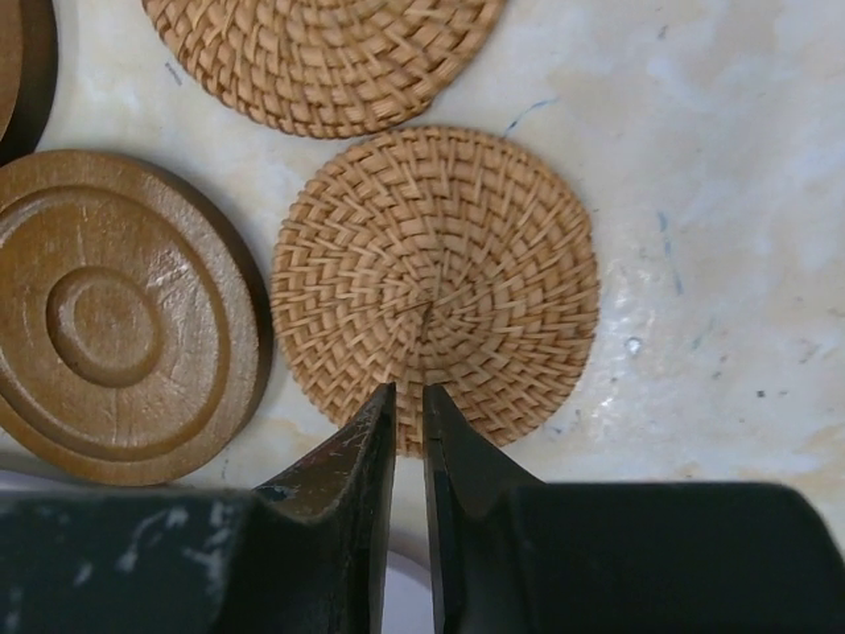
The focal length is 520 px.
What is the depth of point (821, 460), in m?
0.152
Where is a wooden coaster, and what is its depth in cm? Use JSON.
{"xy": [136, 330], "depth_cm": 16.7}
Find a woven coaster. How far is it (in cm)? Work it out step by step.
Location: (436, 260)
Edges: (272, 309), (595, 269)
Size in pixels = √((595 - 272)² + (309 - 269)²) = 325 px
True size ≈ 9.7 cm
Depth = focal length × true size / size in pixels = 520 × 9.7 / 325 = 15.5 cm
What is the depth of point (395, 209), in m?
0.149
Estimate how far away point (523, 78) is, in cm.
13.8
